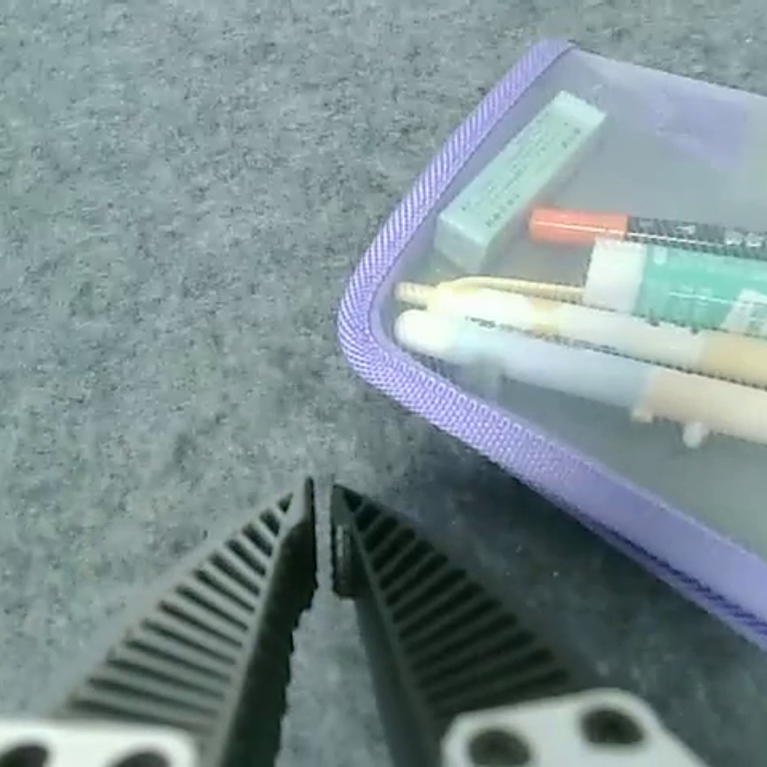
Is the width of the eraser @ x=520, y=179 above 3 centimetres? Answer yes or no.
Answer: no
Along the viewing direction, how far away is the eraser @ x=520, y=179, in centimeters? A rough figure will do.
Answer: 22 centimetres
